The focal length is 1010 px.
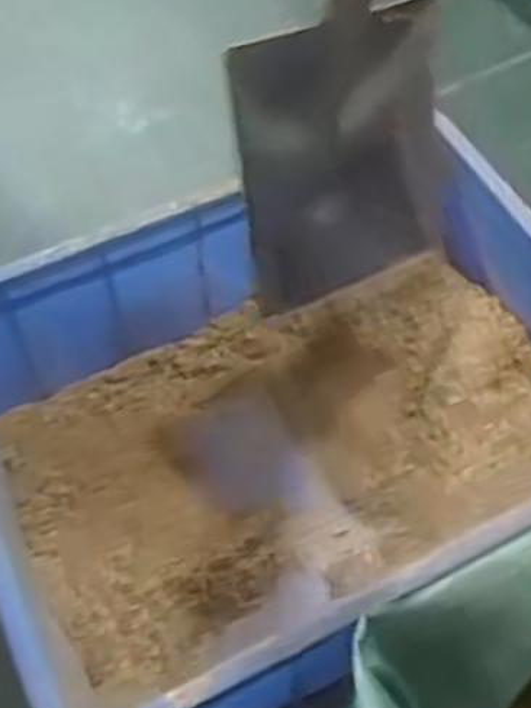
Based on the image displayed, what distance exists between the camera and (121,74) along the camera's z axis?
53.19 inches

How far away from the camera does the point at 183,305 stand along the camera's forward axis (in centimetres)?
104.2

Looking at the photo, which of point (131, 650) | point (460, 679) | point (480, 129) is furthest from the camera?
point (480, 129)

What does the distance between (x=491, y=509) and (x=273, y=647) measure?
1.001 ft

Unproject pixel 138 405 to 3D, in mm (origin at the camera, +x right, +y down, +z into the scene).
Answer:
(-129, 52, 1039)

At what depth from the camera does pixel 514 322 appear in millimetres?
951

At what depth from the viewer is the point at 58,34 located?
1.351 meters

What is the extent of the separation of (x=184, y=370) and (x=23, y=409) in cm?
16.6

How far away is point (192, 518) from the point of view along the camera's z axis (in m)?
0.987

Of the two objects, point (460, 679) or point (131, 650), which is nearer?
point (460, 679)

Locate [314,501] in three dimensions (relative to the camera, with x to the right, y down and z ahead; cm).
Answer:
(4.9, 14.5, 101.3)

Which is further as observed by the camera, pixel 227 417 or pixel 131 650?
pixel 227 417

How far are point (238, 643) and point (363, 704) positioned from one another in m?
0.382

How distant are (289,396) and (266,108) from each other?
42.1 centimetres

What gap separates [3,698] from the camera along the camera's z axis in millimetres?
948

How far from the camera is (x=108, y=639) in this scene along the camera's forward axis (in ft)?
2.977

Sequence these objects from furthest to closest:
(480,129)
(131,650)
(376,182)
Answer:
(480,129) → (131,650) → (376,182)

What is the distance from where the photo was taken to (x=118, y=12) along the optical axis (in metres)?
1.394

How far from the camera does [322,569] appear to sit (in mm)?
977

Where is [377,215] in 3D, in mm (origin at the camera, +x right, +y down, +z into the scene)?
(90, -110, 795)

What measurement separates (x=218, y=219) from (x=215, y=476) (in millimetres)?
257

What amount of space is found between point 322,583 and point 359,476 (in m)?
0.113

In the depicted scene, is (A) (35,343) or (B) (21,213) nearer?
(A) (35,343)
